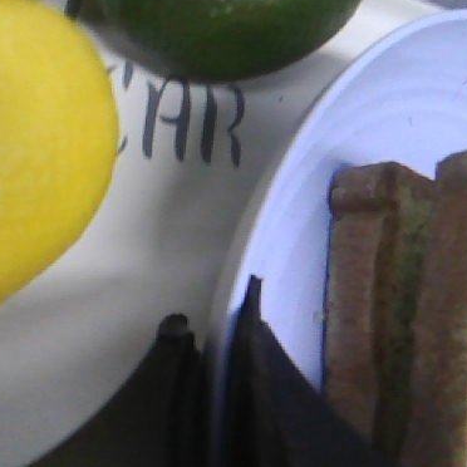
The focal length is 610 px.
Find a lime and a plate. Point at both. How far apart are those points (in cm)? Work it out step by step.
Lime: pixel (222, 14), depth ≈ 15.5 cm
Plate: pixel (462, 79), depth ≈ 19.5 cm
Gap across the image ≈ 7.6 cm
Depth gap = 19.5 - 15.5 = 4.0 cm
Total distance = √(gap across the image² + depth gap²) = √(7.6² + 4.0²) = 8.6 cm
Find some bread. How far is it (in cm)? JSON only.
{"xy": [381, 202], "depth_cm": 16.0}
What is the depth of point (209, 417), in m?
0.11
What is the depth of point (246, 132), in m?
0.21
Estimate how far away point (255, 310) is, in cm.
11.5
